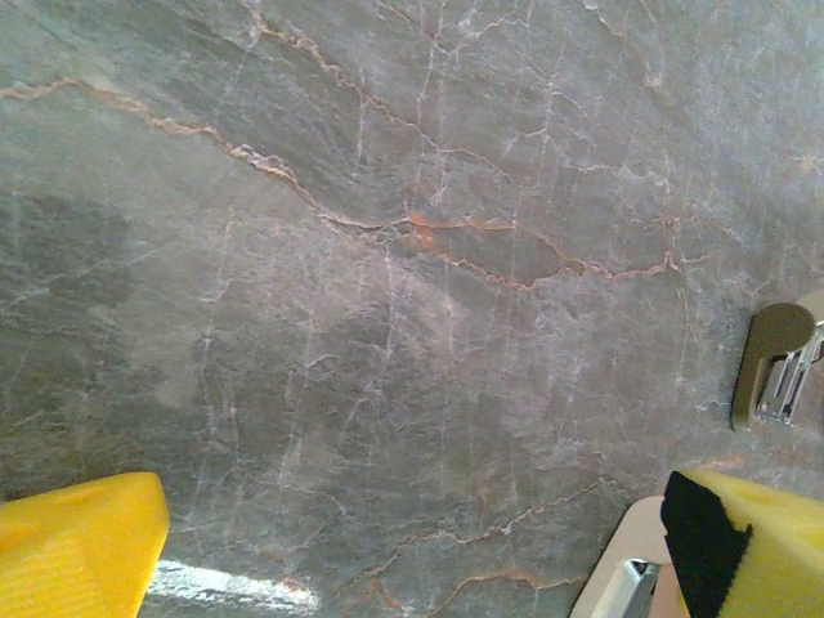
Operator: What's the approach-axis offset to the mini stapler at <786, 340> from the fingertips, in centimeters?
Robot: Something like 14.2 centimeters.
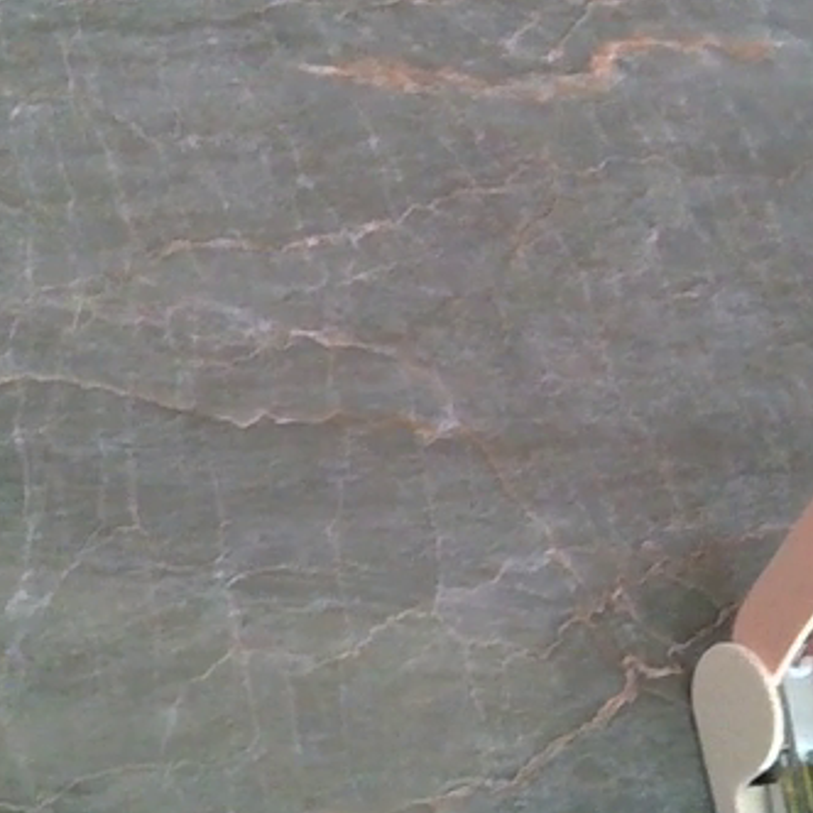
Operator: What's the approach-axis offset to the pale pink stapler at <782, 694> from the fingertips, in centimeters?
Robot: Something like 7.6 centimeters.
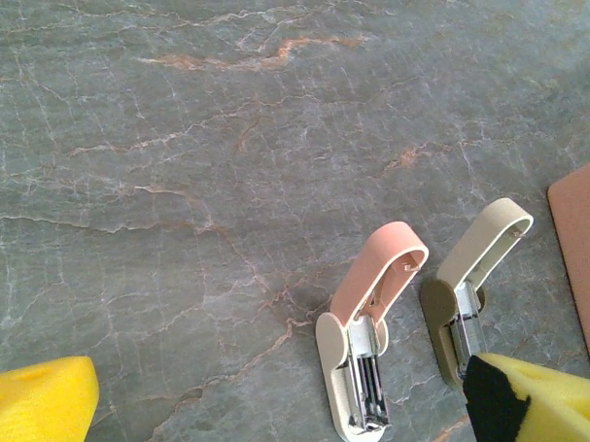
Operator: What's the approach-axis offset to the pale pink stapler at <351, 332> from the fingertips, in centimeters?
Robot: Something like 7.8 centimeters.
